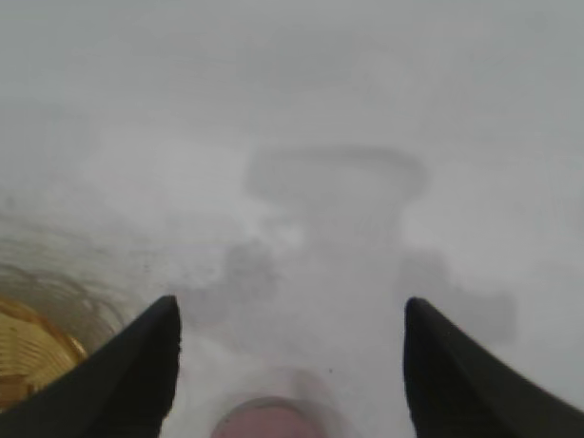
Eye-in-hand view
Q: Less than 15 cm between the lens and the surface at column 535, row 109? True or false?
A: false
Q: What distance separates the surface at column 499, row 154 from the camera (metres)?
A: 0.253
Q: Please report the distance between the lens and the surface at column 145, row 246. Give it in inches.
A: 10.7
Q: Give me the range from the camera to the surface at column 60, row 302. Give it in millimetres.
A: 277
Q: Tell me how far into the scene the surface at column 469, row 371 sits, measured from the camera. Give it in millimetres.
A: 87
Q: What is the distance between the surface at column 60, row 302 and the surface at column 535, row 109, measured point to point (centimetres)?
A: 27.6
